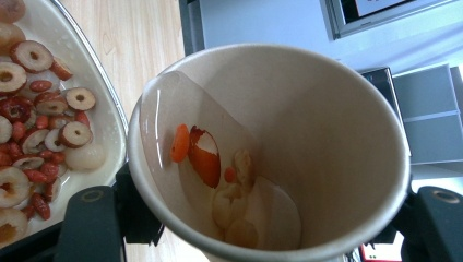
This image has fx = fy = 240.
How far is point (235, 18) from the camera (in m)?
1.626
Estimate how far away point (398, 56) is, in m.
1.465
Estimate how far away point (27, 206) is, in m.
0.130
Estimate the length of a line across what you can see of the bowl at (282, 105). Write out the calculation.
Real span ≈ 7.9 cm
Edges: (128, 152), (405, 152)
Apparent span = 405 − 128 = 277 px
